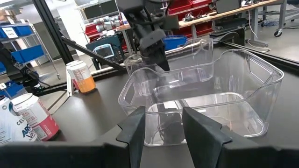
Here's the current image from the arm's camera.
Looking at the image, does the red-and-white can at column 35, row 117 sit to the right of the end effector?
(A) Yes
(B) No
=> B
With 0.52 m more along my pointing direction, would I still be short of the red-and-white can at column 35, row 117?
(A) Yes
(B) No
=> B
